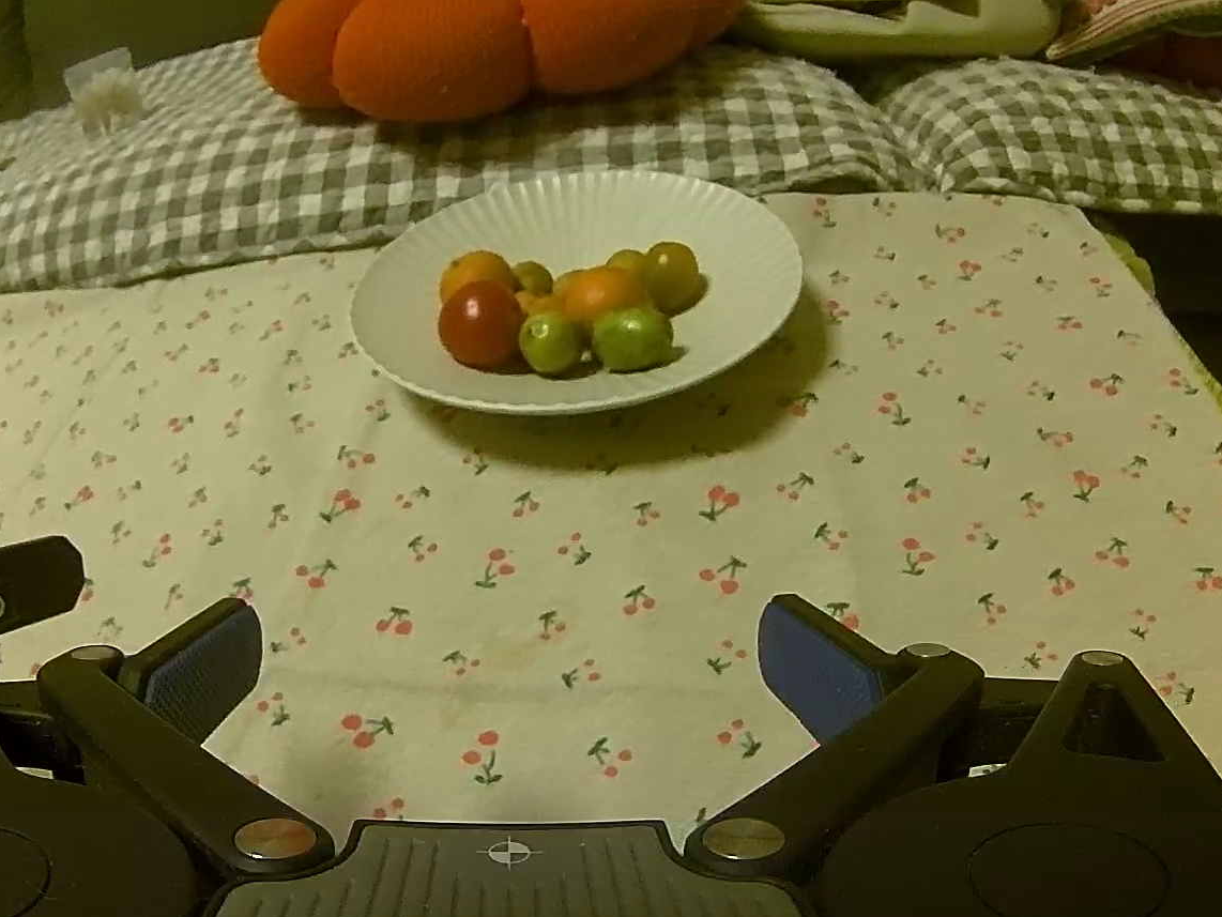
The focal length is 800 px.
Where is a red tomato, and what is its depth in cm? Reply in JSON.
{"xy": [477, 318], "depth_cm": 34.4}
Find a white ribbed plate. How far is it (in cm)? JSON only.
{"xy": [561, 222], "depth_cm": 44.1}
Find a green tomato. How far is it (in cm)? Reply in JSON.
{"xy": [631, 337], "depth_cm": 32.2}
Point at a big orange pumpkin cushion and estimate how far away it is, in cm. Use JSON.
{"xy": [436, 28], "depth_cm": 44.5}
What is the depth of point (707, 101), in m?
0.493
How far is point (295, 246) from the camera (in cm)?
50.2
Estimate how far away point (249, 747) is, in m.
0.243
